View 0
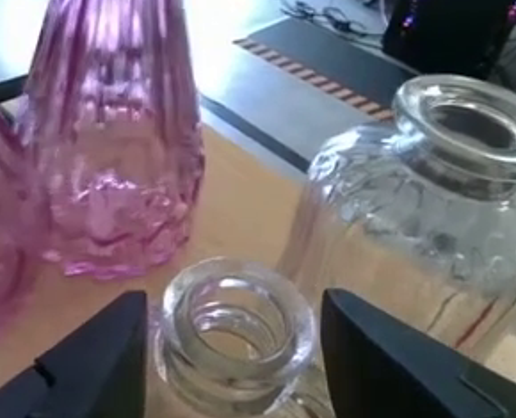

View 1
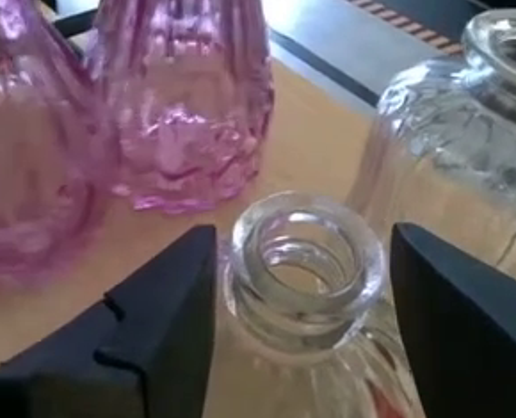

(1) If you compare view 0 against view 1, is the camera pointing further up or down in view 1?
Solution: down
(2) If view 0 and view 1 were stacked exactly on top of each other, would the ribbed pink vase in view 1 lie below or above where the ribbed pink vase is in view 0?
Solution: above
